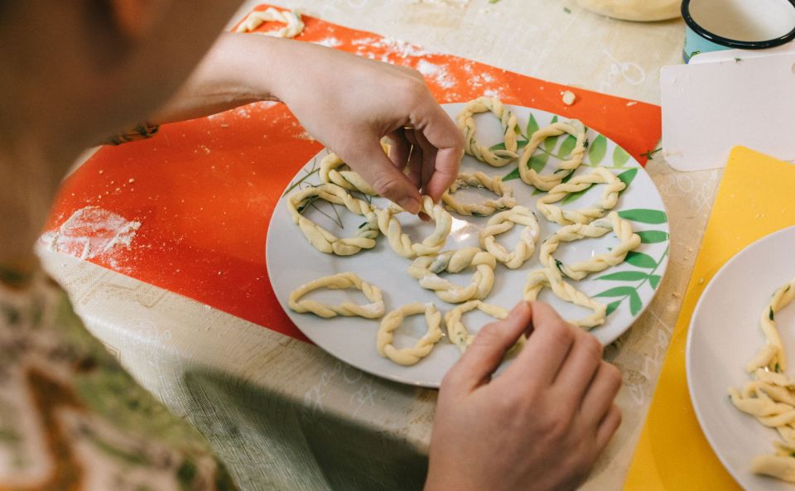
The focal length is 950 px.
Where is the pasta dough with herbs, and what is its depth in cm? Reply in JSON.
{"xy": [343, 307], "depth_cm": 58.0}
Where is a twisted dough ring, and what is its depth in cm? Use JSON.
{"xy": [590, 232], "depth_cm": 61.4}
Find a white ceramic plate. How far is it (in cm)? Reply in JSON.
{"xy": [465, 229], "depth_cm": 64.5}
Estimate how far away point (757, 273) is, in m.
0.573
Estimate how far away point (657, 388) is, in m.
0.555
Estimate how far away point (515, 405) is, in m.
0.488
